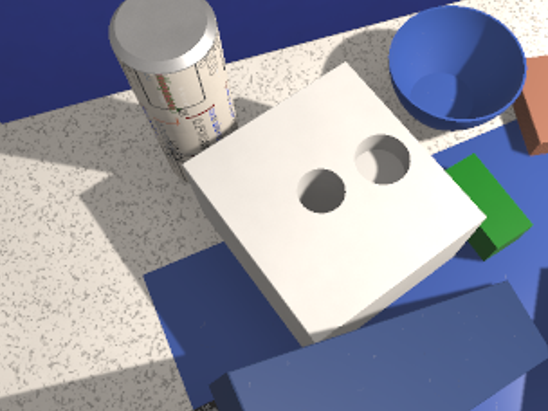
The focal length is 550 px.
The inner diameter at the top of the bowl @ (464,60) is 8.8 cm.
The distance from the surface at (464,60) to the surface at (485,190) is 11.2 cm.
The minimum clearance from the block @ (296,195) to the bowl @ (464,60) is 2.8 cm.
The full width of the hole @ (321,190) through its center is 2.7 cm.
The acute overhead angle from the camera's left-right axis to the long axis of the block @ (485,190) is 58°.
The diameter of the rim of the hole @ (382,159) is 3.2 cm.
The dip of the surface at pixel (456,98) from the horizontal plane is 0°.
